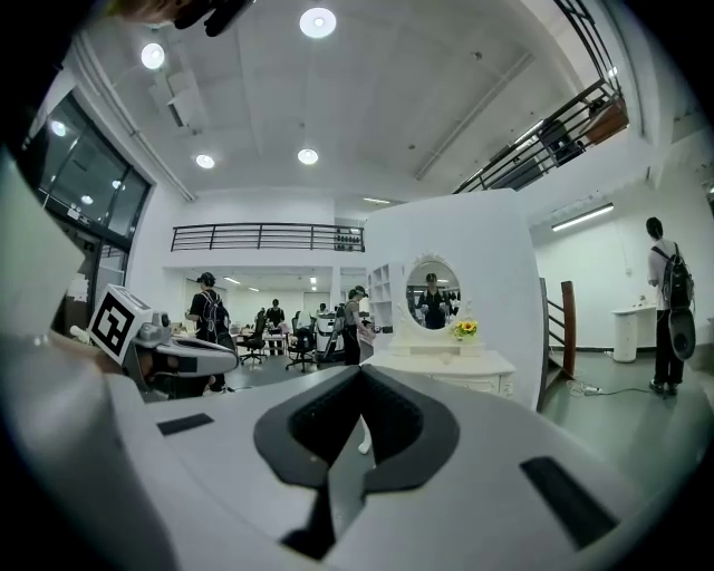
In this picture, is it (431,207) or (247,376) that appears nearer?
(431,207)

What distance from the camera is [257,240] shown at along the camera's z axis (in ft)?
13.818

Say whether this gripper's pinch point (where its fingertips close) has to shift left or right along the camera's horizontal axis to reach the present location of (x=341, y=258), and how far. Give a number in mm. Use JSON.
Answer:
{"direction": "left", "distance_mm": 563}

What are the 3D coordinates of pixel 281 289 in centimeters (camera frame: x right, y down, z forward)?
(-272.8, 15.9, 543.5)

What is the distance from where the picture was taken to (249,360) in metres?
3.152

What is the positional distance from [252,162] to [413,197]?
5444 millimetres

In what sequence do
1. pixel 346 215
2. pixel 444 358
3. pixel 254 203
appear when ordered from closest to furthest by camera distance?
pixel 444 358
pixel 254 203
pixel 346 215

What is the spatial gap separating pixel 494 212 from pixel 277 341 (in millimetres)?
4894

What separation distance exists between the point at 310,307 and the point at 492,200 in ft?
17.449

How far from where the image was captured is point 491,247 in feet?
3.914

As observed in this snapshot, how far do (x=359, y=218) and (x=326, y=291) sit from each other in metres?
2.806

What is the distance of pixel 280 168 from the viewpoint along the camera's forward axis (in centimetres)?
434.4

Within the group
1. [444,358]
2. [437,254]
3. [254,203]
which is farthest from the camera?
[254,203]

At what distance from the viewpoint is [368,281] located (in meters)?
3.568

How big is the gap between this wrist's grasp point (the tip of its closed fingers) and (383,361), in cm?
117.4

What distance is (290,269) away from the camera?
14.970ft

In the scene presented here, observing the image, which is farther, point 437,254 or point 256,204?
point 256,204

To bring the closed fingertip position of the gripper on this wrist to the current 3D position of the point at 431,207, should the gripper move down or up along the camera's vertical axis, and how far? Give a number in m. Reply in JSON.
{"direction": "up", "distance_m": 1.082}

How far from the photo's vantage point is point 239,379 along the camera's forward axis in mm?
2141

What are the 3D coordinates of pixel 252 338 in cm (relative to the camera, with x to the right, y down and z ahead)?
(-239.6, 118.1, 325.0)

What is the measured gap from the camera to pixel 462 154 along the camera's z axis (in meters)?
4.216

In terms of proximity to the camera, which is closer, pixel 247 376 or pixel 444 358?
pixel 444 358

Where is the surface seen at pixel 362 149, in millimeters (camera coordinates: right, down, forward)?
(2, -4010, 4254)

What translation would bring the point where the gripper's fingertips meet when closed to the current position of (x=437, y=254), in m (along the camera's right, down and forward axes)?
(0.642, -0.304, 1.229)

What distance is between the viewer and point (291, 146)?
3836mm

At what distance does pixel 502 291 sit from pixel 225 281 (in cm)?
680.0

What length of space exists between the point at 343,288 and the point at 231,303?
3811 millimetres
